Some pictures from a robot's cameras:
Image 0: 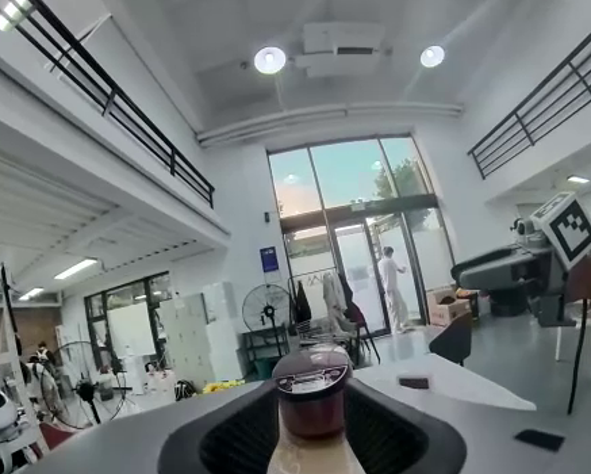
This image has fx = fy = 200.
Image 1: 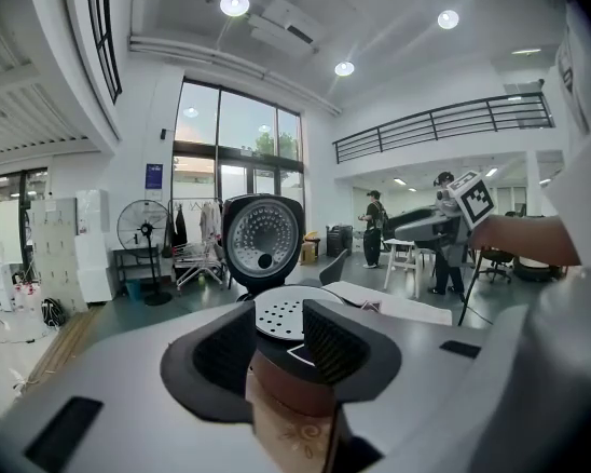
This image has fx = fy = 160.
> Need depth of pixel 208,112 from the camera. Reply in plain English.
The camera sees pixel 208,112 at a depth of 2.79 m.
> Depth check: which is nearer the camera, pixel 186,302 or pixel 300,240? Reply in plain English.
Between pixel 186,302 and pixel 300,240, the one that comes first in depth is pixel 300,240.
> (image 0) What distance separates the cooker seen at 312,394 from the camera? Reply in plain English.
The distance from the camera to the cooker seen at 312,394 is 0.43 m.
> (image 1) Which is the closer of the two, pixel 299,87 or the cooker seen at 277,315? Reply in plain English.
Between the cooker seen at 277,315 and pixel 299,87, the nearer to the camera turns out to be the cooker seen at 277,315.
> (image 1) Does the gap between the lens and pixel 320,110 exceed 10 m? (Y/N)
N
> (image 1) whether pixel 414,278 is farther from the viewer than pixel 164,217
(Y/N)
Y
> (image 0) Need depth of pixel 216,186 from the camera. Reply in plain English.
The range from the camera to pixel 216,186 is 4.35 m.
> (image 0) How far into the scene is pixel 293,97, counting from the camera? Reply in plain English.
In camera coordinates, pixel 293,97 has a depth of 4.44 m.
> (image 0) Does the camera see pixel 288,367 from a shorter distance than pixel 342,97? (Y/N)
Y
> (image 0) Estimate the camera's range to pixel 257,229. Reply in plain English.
From where the picture was taken, pixel 257,229 is about 4.02 m away.
